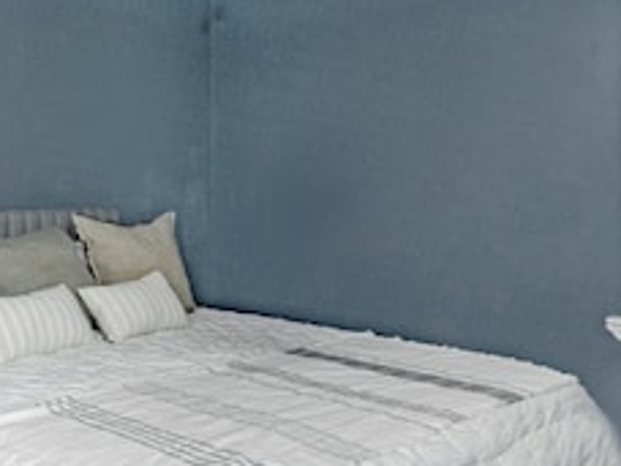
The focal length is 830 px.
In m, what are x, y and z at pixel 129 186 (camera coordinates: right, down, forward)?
(-0.97, -0.25, 4.36)

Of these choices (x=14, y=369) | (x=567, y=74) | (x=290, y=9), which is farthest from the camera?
(x=290, y=9)

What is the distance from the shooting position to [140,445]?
2.13 meters

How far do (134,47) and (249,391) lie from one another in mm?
2310

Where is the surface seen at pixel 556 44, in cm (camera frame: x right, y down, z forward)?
(97, -79, 377)

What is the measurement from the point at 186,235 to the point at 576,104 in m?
2.11

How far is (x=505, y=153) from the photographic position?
393 cm

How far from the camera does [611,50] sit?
3.66 meters

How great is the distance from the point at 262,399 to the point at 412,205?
176 cm

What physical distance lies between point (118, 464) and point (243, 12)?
10.7ft

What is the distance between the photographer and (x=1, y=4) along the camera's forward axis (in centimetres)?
359

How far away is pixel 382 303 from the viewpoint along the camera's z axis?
4264mm

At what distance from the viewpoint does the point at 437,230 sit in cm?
411

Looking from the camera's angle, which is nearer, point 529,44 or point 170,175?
point 529,44

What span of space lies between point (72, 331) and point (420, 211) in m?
1.79

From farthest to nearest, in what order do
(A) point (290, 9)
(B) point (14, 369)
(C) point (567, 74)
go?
(A) point (290, 9) → (C) point (567, 74) → (B) point (14, 369)

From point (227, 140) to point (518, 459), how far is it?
8.58 feet

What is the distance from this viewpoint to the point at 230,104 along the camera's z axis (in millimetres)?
4788

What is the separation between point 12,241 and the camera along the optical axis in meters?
3.38

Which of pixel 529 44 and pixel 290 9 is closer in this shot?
pixel 529 44

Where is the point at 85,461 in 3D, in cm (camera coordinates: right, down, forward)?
(-55, 56, 200)

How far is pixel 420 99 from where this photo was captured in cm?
412
